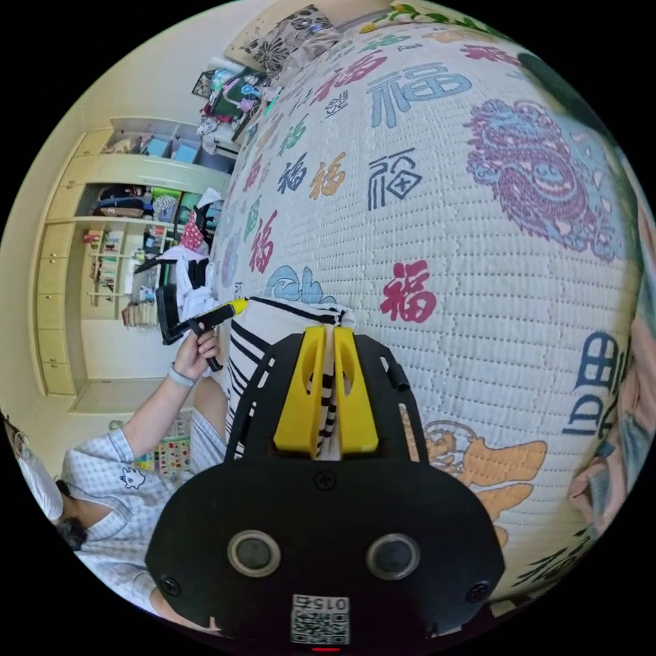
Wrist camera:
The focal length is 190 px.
**Question:** I need the actual distance from point (x=393, y=183) to point (x=482, y=234), not the on-screen one. Report lengths in mm.
**Answer:** 94 millimetres.

**Question:** Quick one: point (x=482, y=234) or point (x=282, y=213), which is farther out from the camera?
**Answer:** Point (x=282, y=213).

**Question:** depth from camera for point (x=406, y=354)
Report lengths in mm.
**Answer:** 138 millimetres.

**Question:** What's the distance from my viewpoint to point (x=182, y=363)? Report lengths in mm.
**Answer:** 343 millimetres.

**Question:** Which is the closer of the two, point (x=180, y=248) or point (x=393, y=183)?
**Answer:** Point (x=393, y=183).

**Question:** Find the real distance, not the image one, between point (x=182, y=363) and point (x=208, y=295). Report lengths in mm.
**Answer:** 320 millimetres.

